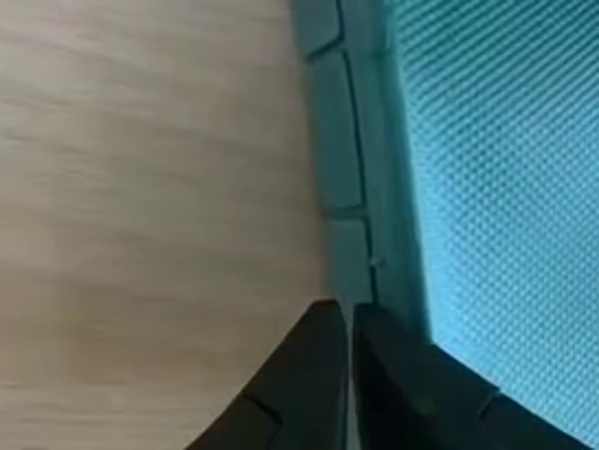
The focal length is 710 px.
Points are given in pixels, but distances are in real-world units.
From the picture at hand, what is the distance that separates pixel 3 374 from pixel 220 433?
0.170 feet

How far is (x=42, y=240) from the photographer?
0.348 feet

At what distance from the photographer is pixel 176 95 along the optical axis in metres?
0.12

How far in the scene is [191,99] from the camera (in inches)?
4.60

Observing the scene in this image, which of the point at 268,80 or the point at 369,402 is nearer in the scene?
the point at 369,402

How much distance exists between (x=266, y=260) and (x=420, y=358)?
0.148 ft

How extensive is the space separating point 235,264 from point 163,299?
0.045 ft

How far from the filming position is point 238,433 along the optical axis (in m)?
0.07

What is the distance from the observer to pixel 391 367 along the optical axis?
84mm

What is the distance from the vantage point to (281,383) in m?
0.08

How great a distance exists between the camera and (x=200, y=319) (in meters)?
0.12

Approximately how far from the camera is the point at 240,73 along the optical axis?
121 millimetres

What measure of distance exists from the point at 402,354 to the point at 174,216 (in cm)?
4.7

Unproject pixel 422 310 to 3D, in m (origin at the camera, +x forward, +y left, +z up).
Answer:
(0.112, -0.019, -0.013)

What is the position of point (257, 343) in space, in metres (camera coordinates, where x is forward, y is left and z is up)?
(0.124, 0.007, -0.020)

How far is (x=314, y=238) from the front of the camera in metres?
0.13

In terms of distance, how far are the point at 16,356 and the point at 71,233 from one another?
0.064ft

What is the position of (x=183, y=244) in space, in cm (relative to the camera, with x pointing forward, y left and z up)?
(11.7, 1.9, -0.3)

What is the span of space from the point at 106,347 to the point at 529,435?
0.07 m
